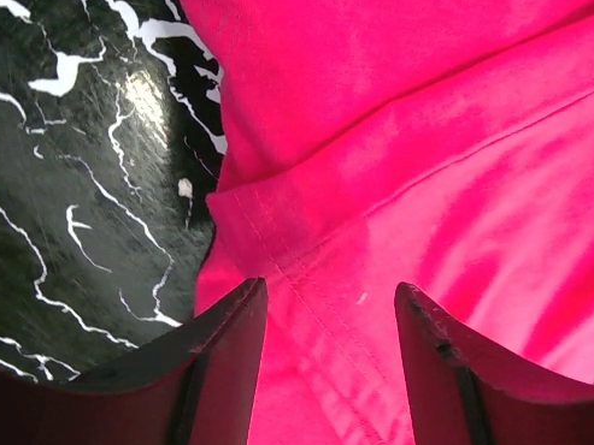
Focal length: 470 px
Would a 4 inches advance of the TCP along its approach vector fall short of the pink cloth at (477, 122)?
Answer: Nope
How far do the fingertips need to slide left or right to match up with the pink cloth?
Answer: 2 inches right
